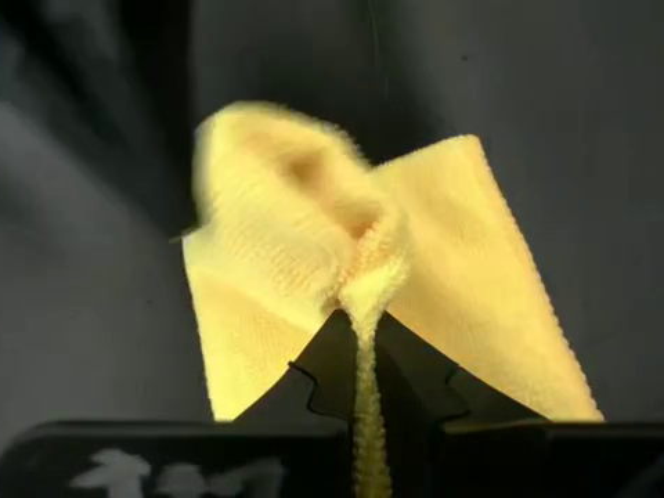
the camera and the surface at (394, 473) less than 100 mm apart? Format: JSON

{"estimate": true}

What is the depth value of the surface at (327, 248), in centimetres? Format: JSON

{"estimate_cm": 10.5}

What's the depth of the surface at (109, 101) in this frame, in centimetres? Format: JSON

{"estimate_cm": 10.5}

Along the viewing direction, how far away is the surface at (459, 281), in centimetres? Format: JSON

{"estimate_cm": 12.0}

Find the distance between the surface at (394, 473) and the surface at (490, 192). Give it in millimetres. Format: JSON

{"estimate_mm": 85}

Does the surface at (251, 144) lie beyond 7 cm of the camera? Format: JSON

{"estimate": true}

